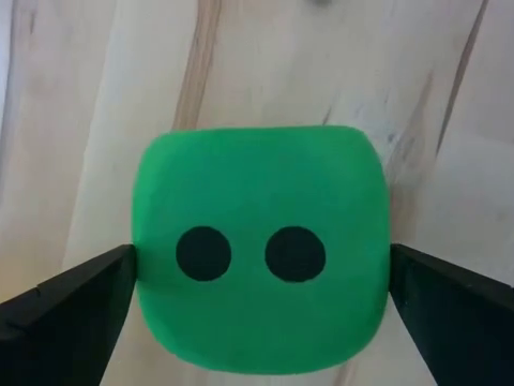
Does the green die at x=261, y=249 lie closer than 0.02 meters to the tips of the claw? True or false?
true
